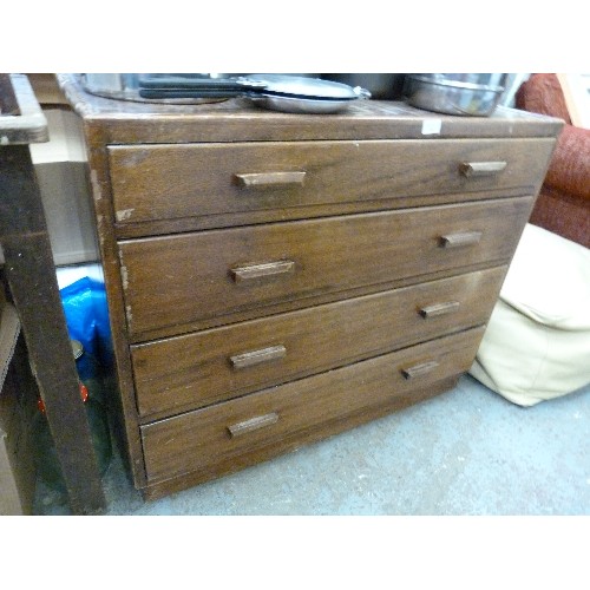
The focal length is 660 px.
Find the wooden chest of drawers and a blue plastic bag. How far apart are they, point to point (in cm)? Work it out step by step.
Wooden chest of drawers: pixel (294, 267), depth ~ 119.7 cm
Blue plastic bag: pixel (89, 318), depth ~ 156.5 cm
Difference in the image plane ~ 49.6 cm
Depth difference = 156.5 - 119.7 = 36.8 cm
Total distance = sqrt(difference in the image plane**2 + depth difference**2) = sqrt(49.6**2 + 36.8**2) = 61.8 cm
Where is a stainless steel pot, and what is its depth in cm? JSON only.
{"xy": [456, 92], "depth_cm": 121.1}
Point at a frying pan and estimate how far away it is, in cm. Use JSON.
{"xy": [260, 91], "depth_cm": 106.9}
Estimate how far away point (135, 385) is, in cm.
117.0
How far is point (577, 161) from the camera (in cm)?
183.6
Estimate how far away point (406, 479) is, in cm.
152.7
